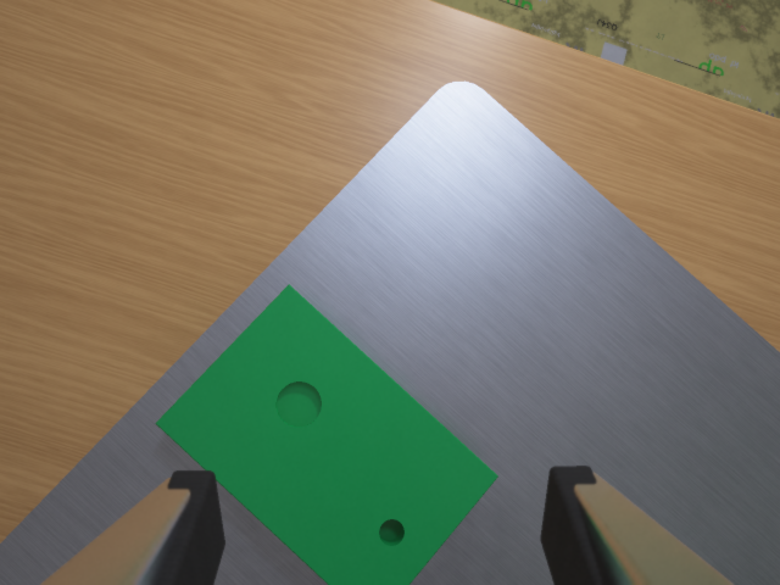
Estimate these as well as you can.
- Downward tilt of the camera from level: 80 degrees
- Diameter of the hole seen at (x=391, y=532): 11 mm
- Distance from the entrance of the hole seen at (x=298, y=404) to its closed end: 3 mm
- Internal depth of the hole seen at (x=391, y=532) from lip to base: 10 mm
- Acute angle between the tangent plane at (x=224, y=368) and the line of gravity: 90 degrees
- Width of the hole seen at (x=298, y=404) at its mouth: 20 mm
